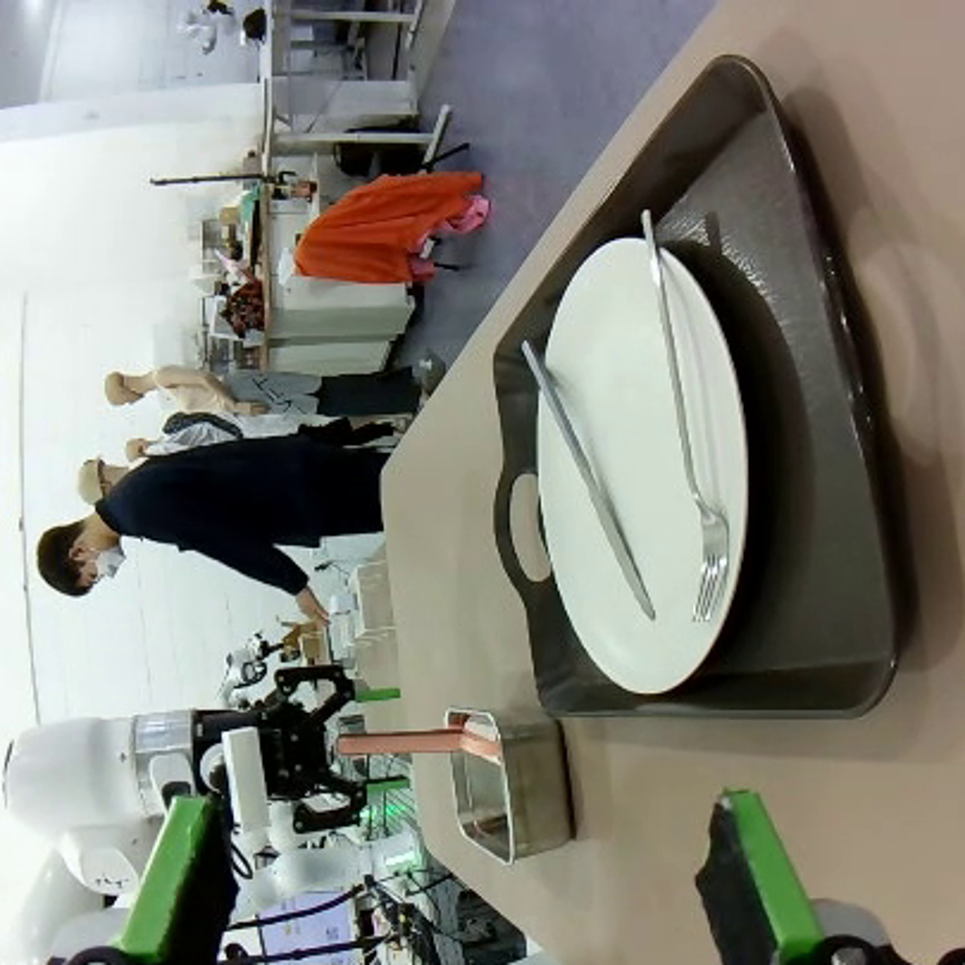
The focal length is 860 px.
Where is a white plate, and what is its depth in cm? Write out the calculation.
Position in the image: (606, 356)
Edge pixels: (634, 239), (652, 691)
Apparent span = √((652 − 634)² + (691 − 239)²) = 452 px
Real span ≈ 25.5 cm
Depth = focal length × real span ÷ apparent span = 860 × 25.5 ÷ 452 = 48.5 cm
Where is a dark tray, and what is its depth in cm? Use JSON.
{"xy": [806, 644], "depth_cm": 37.6}
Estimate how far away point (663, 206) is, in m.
0.437
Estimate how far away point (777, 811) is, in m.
0.409
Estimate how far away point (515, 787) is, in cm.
65.3
